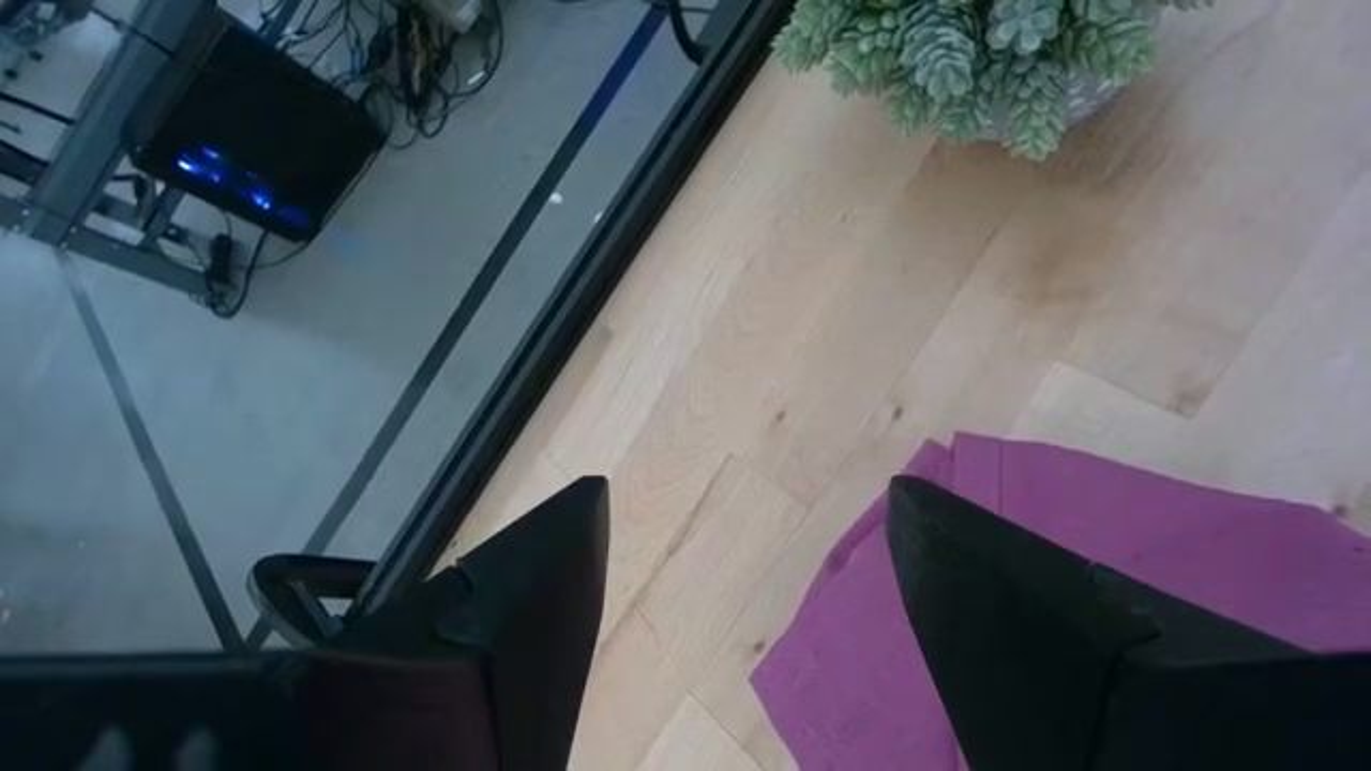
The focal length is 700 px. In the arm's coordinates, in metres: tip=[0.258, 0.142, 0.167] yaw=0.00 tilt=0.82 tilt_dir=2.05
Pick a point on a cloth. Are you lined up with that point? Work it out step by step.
Cloth: at (1174, 536)
Spot straight below the gripper: (937, 592)
Offset right in the image ≈ 0.073 m
Offset up in the image ≈ 0.009 m
Image right, in the arm's axes = (cos(yaw), sin(yaw)) = (cos(0.00), sin(0.00)) = (1.000, 0.000)
Image up, in the arm's axes = (-sin(yaw), cos(yaw)) = (0.000, 1.000)
Move = offset right × image right + offset up × image up = 0.073 × (1.000, 0.000) + 0.009 × (0.000, 1.000) = (0.073, 0.009) m
Target = tip + move = (0.258, 0.142) + (0.073, 0.009) = (0.331, 0.151) m
Distance to move = √(0.073² + 0.009²) = 0.074 m
Lined up (within 0.02 m)? 0.074 ≥ 0.02, so no
